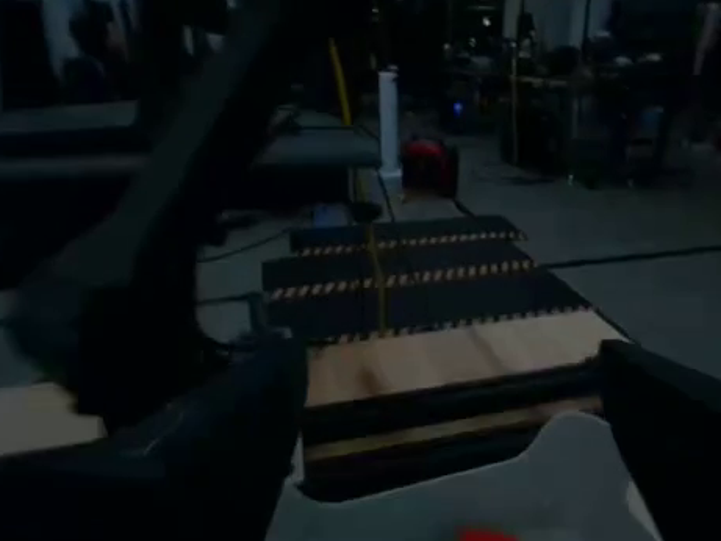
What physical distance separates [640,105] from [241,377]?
185.19 inches

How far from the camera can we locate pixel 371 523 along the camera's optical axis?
257mm

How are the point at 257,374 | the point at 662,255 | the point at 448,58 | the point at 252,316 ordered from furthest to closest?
the point at 448,58, the point at 662,255, the point at 252,316, the point at 257,374

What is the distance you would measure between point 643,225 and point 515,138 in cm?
165.2

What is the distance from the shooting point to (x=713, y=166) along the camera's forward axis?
4209 mm

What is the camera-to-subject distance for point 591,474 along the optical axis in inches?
10.08

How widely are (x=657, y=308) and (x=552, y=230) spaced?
1050 mm

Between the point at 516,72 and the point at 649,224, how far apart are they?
2.051 meters

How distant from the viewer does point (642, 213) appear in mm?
3370

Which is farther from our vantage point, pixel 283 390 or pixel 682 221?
pixel 682 221

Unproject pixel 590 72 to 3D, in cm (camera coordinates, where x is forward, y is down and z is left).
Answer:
(398.6, -161.4, -187.2)

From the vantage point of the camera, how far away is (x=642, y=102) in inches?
155.12

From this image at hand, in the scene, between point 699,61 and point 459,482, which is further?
point 699,61

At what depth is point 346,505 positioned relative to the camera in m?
0.253

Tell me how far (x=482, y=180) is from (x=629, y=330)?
246.5 cm

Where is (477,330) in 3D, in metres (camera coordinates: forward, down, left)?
(0.498, 0.060, -0.117)

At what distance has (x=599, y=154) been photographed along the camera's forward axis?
412.2 centimetres

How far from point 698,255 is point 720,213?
0.890m

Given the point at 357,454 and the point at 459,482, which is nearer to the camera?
the point at 459,482

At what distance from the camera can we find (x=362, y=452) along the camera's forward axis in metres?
0.353

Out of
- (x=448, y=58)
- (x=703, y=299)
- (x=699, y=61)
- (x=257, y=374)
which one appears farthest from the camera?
(x=448, y=58)

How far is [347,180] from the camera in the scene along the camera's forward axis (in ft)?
2.085

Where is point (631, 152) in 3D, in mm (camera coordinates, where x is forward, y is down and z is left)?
(4090, -996, -2278)
